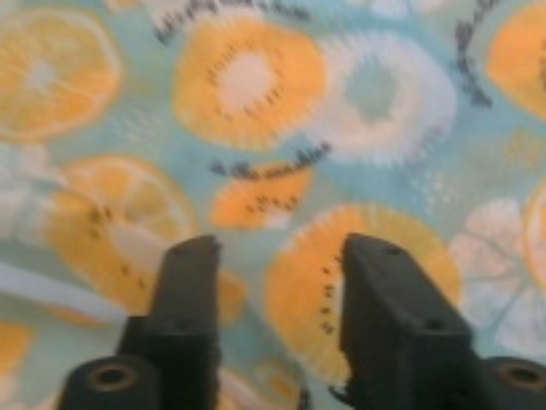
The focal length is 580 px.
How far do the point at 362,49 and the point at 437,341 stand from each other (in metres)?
0.127

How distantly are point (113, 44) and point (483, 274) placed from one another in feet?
0.434

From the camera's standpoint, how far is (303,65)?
183 millimetres

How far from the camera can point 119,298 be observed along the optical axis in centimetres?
15.0

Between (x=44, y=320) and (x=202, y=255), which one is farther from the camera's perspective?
(x=44, y=320)

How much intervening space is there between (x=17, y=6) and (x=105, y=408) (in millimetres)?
179

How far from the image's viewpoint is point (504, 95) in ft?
0.565

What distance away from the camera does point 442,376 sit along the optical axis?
76 mm

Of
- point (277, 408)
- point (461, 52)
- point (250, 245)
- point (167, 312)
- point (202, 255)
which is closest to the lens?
point (167, 312)

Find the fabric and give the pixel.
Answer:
[517,103]

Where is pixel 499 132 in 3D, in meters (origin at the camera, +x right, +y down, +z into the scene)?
(0.062, -0.019, 0.167)

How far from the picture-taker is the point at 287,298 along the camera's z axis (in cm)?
15.0

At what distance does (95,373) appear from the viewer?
2.74 inches

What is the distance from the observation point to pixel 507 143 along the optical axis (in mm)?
165

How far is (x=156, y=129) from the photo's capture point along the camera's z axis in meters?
0.174

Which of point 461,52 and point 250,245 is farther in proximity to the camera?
point 461,52

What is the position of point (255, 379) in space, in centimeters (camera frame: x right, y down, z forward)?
(-0.4, 4.3, 14.0)

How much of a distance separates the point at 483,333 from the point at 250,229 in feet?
0.211
